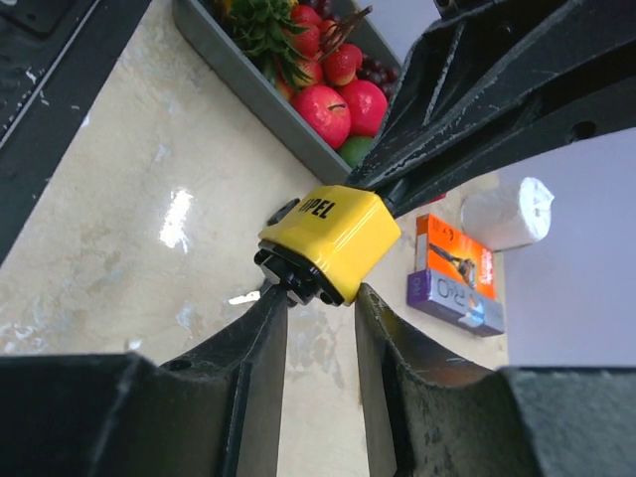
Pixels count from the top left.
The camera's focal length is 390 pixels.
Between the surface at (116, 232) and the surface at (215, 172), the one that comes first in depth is the surface at (116, 232).
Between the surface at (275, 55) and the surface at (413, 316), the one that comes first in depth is the surface at (275, 55).
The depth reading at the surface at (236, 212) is 41.7cm.
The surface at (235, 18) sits 42.7cm from the camera.
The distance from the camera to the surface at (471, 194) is 72.1cm.
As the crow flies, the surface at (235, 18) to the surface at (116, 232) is 26.8cm.
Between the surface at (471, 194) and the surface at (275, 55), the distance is 45.0cm.
